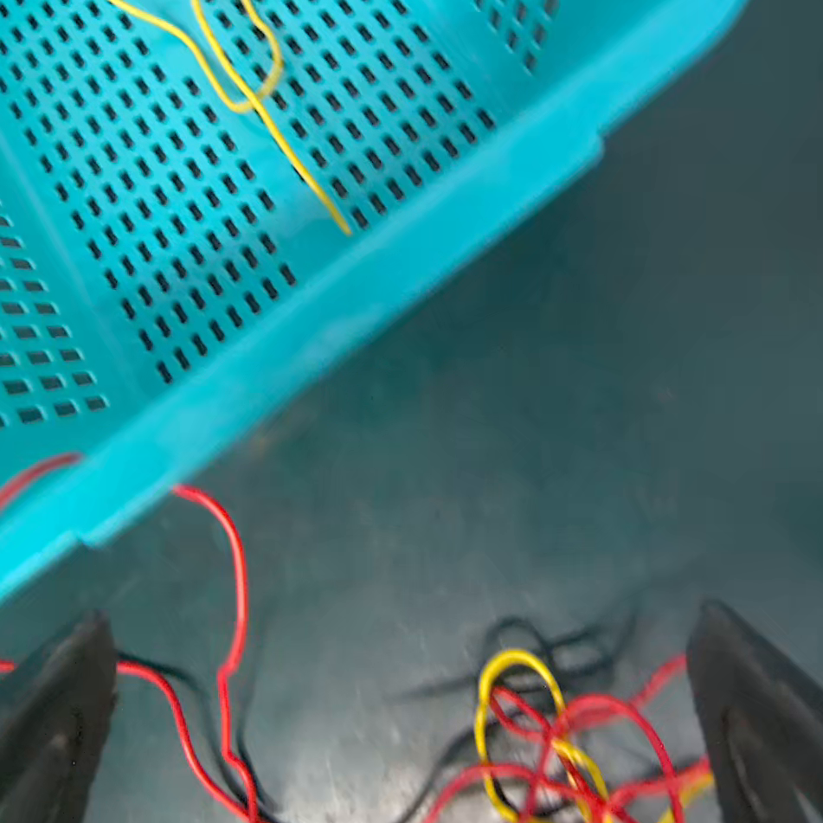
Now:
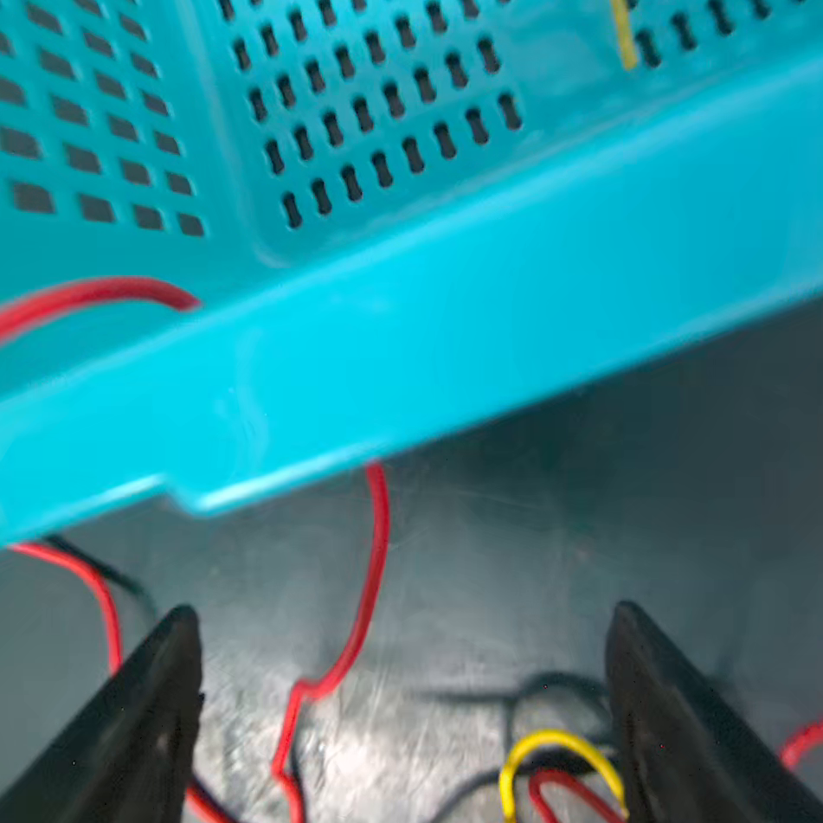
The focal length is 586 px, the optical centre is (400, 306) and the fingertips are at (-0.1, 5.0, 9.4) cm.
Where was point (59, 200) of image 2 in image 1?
[6, 417]
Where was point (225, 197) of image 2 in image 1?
[117, 376]
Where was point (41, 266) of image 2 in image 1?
[4, 464]
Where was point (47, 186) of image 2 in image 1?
out of view
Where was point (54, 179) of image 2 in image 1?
[1, 405]
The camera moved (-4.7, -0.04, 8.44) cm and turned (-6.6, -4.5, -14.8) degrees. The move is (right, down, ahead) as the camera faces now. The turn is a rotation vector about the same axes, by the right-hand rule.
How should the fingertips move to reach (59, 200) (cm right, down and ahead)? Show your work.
In image 1: (6, 417)
Lens distortion: small, but non-square pixels can throw off triangulation
Depth by eye ≈ 10.9 cm
Right of the camera = (x - centre x) × depth / focal length = (59 - 400) × 10.9 / 586 = -6.3 cm
Down from the camera = (y - centre y) × depth / focal length = (200 - 306) × 10.9 / 586 = -2.0 cm
Offset = (right, down, depth) - fingertips = (-6.3, -2.0, 10.9) - (-0.1, 5.0, 9.4) = (-6.2, -7.0, 1.5) cm
Between the fingers? no
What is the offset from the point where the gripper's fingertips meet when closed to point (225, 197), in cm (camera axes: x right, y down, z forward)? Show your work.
In image 1: (117, 376)
Lens distortion: small
Without the rotation = (117, 376) rotated by (6.6, 4.5, 14.8) degrees = (172, 242)
Parallax in x = 172 - 225 = -53 px
Pixels from centre = 172 - 400 = -228 px
Depth = (focal length × move right - pixels from centre × move ahead) / parallax = (586 × (-4.7) - (-228) × 8.44) / (-53) = (-2754.2 - (-1924.32)) / (-53) = -829.88 / (-53) = 15.7 cm
Right of the camera ≈ -4.7 cm
Down from the camera ≈ -2.7 cm
Offset = (right, down, depth) - fingertips = (-4.7, -2.7, 15.7) - (-0.1, 5.0, 9.4) = (-4.6, -7.7, 6.3) cm
Between the fingers? no
